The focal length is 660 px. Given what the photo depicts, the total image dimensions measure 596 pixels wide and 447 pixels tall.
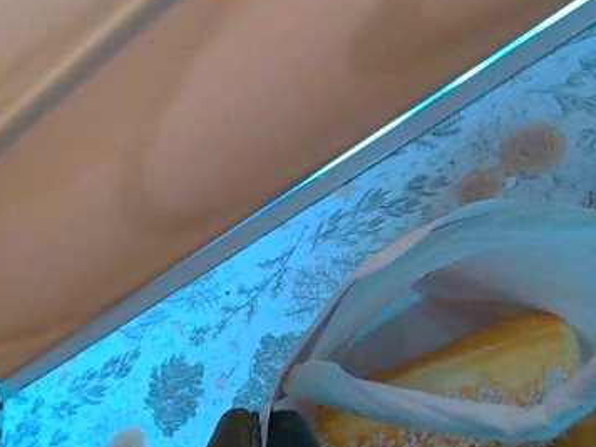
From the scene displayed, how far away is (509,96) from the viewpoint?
1.470 feet

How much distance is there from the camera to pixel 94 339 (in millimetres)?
574

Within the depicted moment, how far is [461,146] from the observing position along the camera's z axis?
0.450 metres

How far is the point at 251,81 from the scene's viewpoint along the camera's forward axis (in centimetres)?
46.5

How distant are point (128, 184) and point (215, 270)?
0.097 metres

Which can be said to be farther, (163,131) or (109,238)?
(109,238)

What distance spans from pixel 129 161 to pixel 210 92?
0.274 feet

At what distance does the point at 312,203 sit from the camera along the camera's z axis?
50.5cm

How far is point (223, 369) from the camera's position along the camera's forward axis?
1.550 feet

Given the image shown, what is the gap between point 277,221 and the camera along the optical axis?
0.517 metres

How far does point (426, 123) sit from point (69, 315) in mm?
367

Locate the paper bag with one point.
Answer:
(516, 251)

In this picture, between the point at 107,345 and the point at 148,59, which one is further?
the point at 107,345

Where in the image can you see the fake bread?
[466, 385]

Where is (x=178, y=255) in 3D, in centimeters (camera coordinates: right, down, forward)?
(-10.7, 2.8, 57.6)

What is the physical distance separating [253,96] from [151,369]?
227 mm

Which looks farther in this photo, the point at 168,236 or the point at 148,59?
the point at 168,236

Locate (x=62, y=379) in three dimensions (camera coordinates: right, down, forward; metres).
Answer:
(-0.208, 0.138, 0.565)

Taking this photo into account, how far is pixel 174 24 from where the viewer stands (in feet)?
1.375
